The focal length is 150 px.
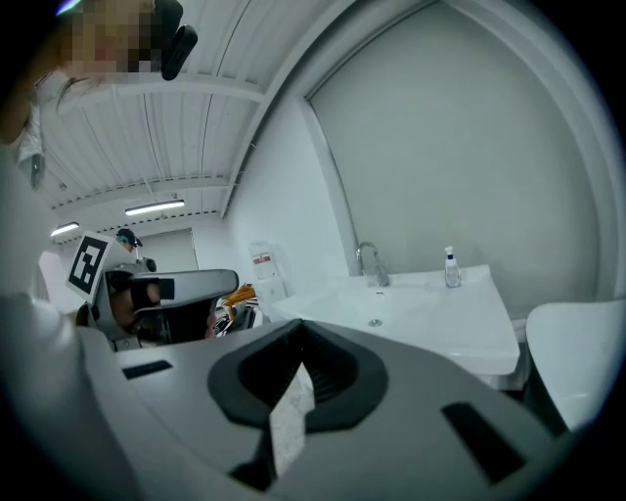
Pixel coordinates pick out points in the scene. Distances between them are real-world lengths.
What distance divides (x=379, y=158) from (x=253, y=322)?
183.0cm

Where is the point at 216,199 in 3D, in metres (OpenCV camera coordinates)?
(-2.285, -1.218, 3.219)

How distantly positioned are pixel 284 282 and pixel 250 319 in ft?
1.873

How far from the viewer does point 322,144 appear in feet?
3.513

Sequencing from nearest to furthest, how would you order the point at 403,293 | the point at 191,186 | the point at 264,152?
1. the point at 403,293
2. the point at 264,152
3. the point at 191,186

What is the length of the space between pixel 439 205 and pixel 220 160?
9.363ft

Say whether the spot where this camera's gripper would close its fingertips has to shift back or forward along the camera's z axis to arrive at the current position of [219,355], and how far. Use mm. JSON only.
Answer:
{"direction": "back", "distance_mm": 51}

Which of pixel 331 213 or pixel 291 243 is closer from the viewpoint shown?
pixel 331 213

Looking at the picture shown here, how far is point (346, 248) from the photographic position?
39.54 inches

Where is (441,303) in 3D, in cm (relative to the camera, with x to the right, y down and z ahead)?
(46.1, 19.3, 39.5)

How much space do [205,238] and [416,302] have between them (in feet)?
14.608

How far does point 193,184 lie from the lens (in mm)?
2098

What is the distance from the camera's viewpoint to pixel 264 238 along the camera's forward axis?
1966 millimetres

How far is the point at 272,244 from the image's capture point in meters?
1.813

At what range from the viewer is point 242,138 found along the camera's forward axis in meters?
1.732

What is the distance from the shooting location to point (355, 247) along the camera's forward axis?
105.3cm

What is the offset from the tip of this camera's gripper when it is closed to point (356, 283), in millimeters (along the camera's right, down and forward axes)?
(298, 162, 768)

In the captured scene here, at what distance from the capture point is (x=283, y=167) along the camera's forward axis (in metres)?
1.361

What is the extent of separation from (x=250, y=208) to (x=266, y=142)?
102.0 cm

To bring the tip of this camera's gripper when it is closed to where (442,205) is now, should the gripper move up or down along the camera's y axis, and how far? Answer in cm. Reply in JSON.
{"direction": "up", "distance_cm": 27.4}

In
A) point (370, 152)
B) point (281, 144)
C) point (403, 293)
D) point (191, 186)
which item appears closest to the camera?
point (403, 293)

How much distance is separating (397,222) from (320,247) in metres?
0.587

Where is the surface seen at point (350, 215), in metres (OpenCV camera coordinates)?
(0.308, -0.242, 1.063)

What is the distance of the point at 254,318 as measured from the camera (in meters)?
1.480

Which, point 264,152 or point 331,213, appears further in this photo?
point 264,152

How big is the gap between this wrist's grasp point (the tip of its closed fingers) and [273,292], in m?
1.647
